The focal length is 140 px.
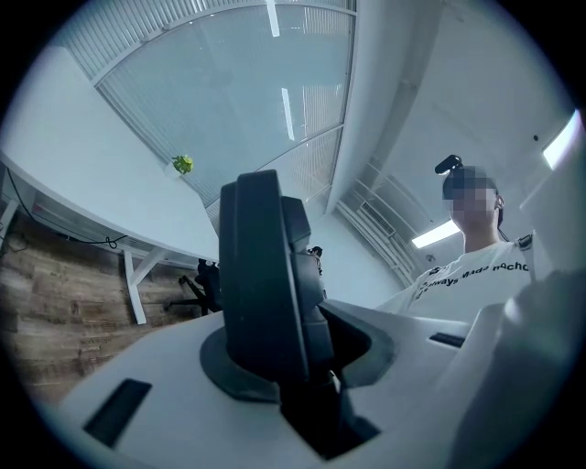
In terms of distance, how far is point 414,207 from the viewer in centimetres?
188.0

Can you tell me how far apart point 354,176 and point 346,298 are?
2.336 m

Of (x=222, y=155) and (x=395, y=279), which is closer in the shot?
(x=222, y=155)

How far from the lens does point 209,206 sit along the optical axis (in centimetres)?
98.4

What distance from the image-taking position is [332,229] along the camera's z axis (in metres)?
2.946

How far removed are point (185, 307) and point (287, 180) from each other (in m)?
1.555

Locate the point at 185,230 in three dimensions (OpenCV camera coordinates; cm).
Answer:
(-41.5, -0.6, 45.0)

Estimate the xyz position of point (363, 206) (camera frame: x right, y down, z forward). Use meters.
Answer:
(1.327, -0.489, 2.468)

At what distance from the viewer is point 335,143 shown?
132.3 centimetres

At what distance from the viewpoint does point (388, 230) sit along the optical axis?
7.506 ft

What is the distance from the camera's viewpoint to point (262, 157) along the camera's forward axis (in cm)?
97.1

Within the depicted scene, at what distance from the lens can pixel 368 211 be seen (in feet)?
8.048

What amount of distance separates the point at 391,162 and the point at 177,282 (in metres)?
3.168

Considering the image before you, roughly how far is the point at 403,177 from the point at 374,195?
0.738m

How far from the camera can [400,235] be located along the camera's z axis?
7.974 ft

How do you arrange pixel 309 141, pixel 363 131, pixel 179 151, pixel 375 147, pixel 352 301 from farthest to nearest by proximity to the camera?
pixel 352 301, pixel 375 147, pixel 363 131, pixel 309 141, pixel 179 151

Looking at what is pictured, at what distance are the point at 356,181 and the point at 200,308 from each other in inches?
124.00

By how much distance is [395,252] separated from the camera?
233.5cm

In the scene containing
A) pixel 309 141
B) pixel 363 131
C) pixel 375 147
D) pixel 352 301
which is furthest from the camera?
pixel 352 301

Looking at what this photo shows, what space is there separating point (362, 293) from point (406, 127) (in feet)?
9.528

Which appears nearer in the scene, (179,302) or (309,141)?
(179,302)

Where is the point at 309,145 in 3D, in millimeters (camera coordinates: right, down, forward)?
(147, -795, 1139)

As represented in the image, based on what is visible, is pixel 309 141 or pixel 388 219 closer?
pixel 309 141
